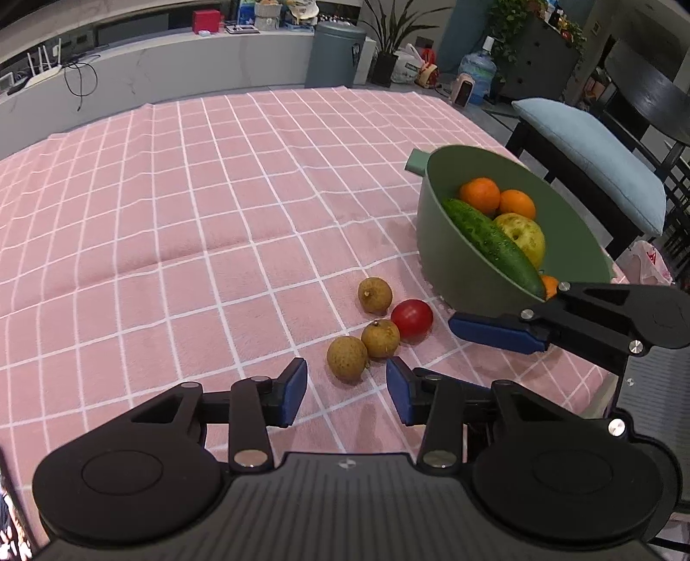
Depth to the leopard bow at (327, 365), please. I don't see the leopard bow anywhere in the frame.
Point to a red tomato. (412, 318)
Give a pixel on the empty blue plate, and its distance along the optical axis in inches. I don't see any empty blue plate in this image.
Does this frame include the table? Yes.
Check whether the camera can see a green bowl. Yes.
